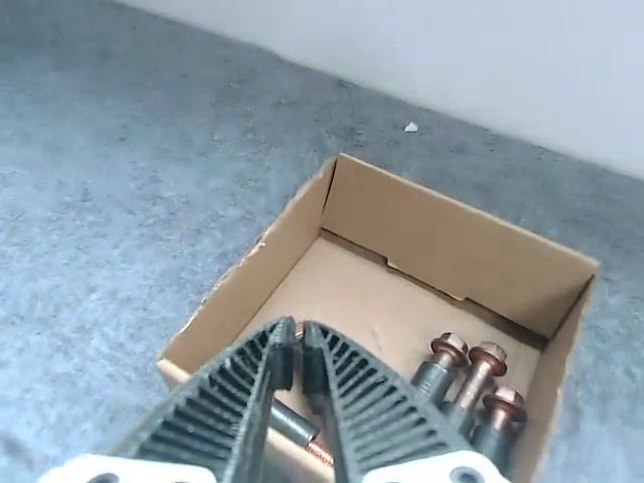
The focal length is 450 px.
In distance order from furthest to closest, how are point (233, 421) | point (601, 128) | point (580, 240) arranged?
point (601, 128)
point (580, 240)
point (233, 421)

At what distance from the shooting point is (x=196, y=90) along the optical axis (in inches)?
15.05

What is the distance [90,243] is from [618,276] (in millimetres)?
332

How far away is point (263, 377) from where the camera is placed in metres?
0.102

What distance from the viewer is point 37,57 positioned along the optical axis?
0.403 m

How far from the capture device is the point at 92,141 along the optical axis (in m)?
0.340

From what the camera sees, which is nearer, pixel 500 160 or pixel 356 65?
pixel 500 160

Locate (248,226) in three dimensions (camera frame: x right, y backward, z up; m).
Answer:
(-0.056, -0.297, 0.010)

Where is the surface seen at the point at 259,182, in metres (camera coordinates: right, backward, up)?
(-0.053, -0.322, 0.042)

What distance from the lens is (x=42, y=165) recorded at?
0.323 meters

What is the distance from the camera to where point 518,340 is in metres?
0.255

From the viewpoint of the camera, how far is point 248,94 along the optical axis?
382 mm

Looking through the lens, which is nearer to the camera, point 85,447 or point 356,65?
point 85,447

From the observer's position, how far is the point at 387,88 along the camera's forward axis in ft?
1.292

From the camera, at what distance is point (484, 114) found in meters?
0.368

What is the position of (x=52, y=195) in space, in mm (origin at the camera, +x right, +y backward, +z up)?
(-189, -306, 31)

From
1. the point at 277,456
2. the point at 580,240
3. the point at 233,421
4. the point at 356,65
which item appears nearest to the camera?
the point at 233,421

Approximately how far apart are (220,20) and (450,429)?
0.440 meters

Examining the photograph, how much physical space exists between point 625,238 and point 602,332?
8.0 cm

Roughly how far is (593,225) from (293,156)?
216mm

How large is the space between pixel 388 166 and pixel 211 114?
0.149m

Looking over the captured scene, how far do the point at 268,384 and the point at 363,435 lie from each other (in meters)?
0.028

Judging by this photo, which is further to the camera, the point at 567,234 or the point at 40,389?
the point at 567,234
